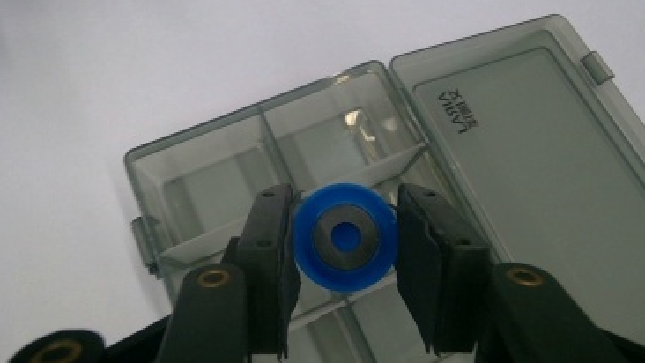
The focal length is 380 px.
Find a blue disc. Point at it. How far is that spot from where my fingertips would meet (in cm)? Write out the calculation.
Where the fingertips would meet: at (341, 212), depth ≈ 11.2 cm
Blue disc: at (339, 194), depth ≈ 8.8 cm
Forward = object depth - fingertip depth = 8.8 - 11.2 = -2.4 cm
Right of the fingertips ≈ -0.2 cm
Down from the fingertips ≈ -0.5 cm
Straight-line distance = sqrt(forward^2 + right^2 + down^2) = sqrt((-2.4)^2 + (-0.2)^2 + (-0.5)^2) = 2.5 cm
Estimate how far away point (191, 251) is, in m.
0.170
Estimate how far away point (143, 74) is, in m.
0.226
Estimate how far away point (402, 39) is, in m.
0.244
